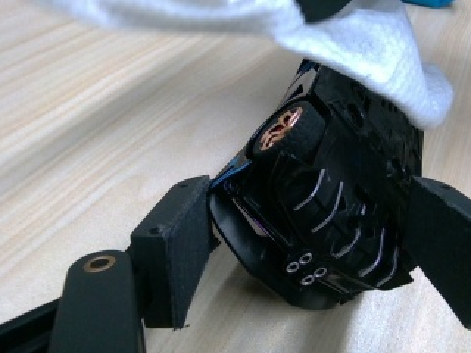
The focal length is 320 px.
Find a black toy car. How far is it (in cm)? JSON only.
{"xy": [309, 190], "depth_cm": 7.9}
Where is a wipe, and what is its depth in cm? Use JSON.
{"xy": [359, 41], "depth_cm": 10.4}
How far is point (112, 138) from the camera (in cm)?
14.9
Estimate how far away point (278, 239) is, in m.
0.084
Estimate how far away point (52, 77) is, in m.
0.165
